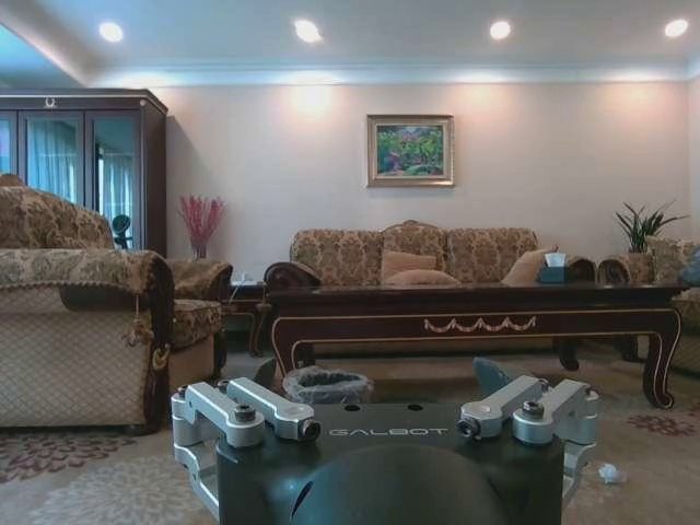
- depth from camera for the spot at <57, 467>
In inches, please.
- 51.3 in
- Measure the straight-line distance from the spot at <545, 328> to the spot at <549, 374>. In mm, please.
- 761 mm
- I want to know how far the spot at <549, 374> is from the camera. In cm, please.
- 236.2 cm
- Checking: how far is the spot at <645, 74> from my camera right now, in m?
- 4.006 m
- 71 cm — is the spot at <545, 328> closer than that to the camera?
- Nope
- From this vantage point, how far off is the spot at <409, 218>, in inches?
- 154.3 in
